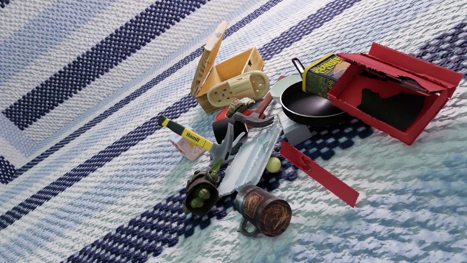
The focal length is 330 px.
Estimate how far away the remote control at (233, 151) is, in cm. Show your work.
Opposite edges: (209, 158), (242, 144)
Real span across the line of sight ≈ 11.4 cm
Apparent span = sqrt((242 - 209)^2 + (158 - 144)^2) = 36 px
Distance from the camera = focal length * real span / apparent span = 330 * 11.4 / 36 = 104.5 cm
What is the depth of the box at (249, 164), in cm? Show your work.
Opposite edges: (275, 123), (229, 193)
Real span across the line of sight ≈ 22.6 cm
Apparent span = sqrt((275 - 229)^2 + (193 - 123)^2) = 84 px
Distance from the camera = focal length * real span / apparent span = 330 * 22.6 / 84 = 88.8 cm
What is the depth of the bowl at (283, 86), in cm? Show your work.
Opposite edges: (299, 75), (275, 101)
Real span across the line of sight ≈ 11.3 cm
Apparent span = sqrt((299 - 275)^2 + (101 - 75)^2) = 35 px
Distance from the camera = focal length * real span / apparent span = 330 * 11.3 / 35 = 106.5 cm
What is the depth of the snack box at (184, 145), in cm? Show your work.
Opposite edges: (173, 133), (195, 159)
Real span across the line of sight ≈ 12.1 cm
Apparent span = sqrt((195 - 173)^2 + (159 - 133)^2) = 34 px
Distance from the camera = focal length * real span / apparent span = 330 * 12.1 / 34 = 117.4 cm
